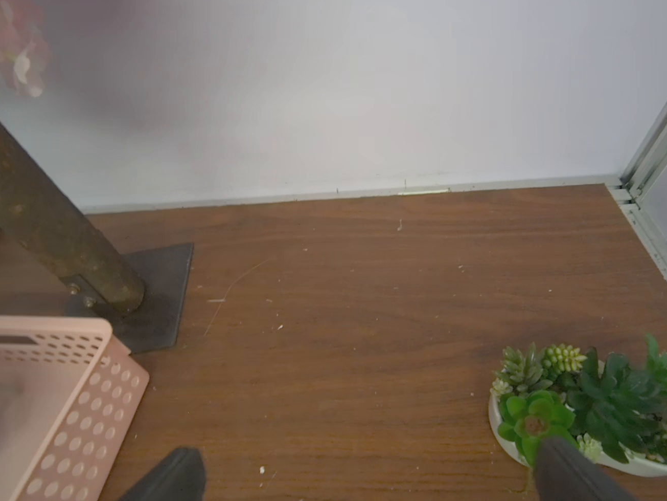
If we only count the gripper's forward direction, how far is the white pot located at (640, 466) from the fingertips? Tell me briefly. 4.2 inches along the approach axis.
If we only count the gripper's forward direction, how far is the succulent located at (537, 418) from the fingertips? Tell me briefly. 4.6 inches along the approach axis.
What is the lateral distance, with direction, from the gripper tips to the white pot located at (640, 466)? Tell me briefly. Something like 8.4 inches right.
Side offset from my fingertips to the succulent located at (537, 418)? Tell me briefly. Maybe 5.3 inches right.
